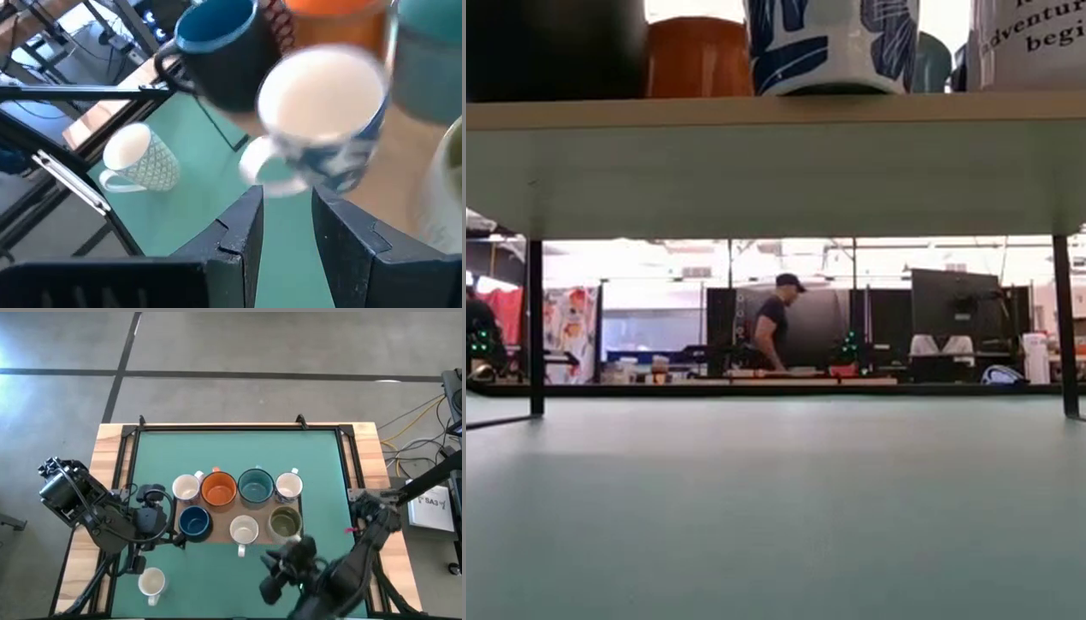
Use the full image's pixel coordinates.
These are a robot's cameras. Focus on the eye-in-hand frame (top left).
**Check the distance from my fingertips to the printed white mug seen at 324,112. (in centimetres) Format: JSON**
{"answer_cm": 8.7}

